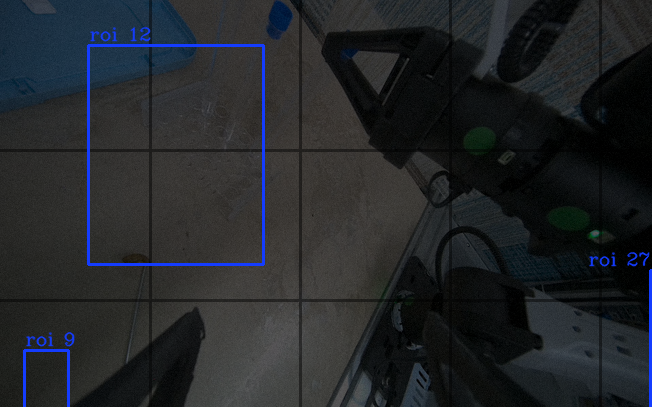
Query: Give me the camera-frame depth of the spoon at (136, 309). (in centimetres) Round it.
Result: 19
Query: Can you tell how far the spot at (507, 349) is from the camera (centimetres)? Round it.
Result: 21
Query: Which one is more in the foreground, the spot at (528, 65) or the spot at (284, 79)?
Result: spot at (528, 65)
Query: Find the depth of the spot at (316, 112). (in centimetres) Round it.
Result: 40
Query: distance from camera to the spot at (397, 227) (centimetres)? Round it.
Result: 42
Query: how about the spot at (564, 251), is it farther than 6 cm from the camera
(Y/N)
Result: Y
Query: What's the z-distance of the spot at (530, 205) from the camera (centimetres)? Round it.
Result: 13
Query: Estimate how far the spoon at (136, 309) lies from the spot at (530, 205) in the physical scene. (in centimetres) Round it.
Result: 29
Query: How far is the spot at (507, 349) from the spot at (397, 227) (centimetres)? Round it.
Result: 22
